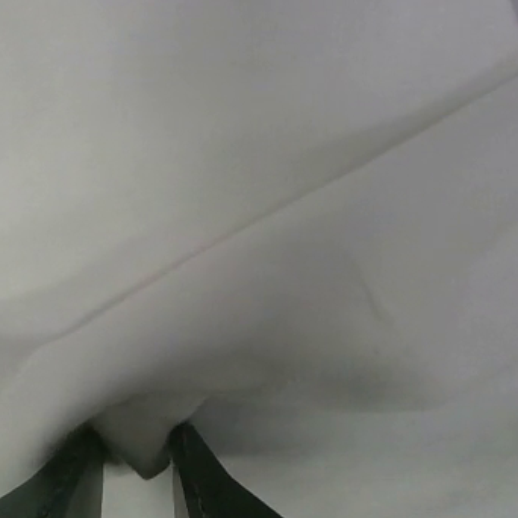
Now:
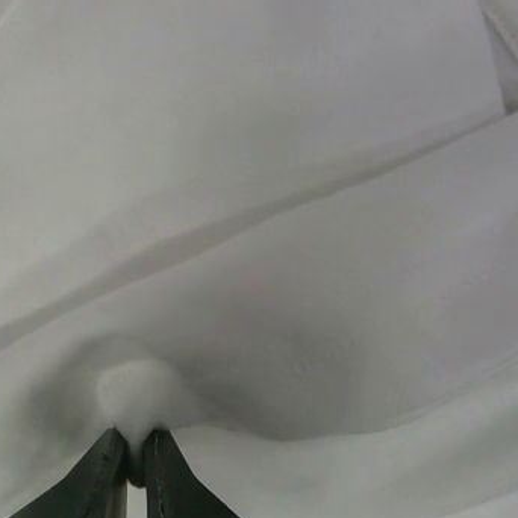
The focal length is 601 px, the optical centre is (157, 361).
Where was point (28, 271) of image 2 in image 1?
[93, 313]
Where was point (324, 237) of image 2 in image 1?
[412, 290]
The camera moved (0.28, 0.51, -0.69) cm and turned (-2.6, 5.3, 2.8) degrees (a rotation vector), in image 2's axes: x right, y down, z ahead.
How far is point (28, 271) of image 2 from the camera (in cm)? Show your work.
In image 1: (93, 313)
Lens distortion: small
With the camera's turn undone = (93, 313) rotated by (2.6, -5.3, -2.8) degrees = (33, 289)
Parallax in y = 289 - 271 = 18 px
Pixels from centre = 289 - 361 = -72 px
Depth = (focal length * move down - pixels from centre * move ahead) / parallax = (601 * 0.51 - (-72) * (-0.69)) / 18 = (306.51 - 49.68) / 18 = 256.83 / 18 = 14.3 cm
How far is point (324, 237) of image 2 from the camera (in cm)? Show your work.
In image 1: (412, 290)
Lens distortion: small
With the camera's turn undone = (412, 290) rotated by (2.6, -5.3, -2.8) degrees = (346, 254)
Parallax in x = 346 - 324 = 22 px
Pixels from centre = 346 - 157 = 189 px
Depth = (focal length * move right - pixels from centre * move ahead) / parallax = (601 * 0.28 - 189 * (-0.69)) / 22 = (168.28 - (-130.41)) / 22 = 298.69 / 22 = 13.6 cm
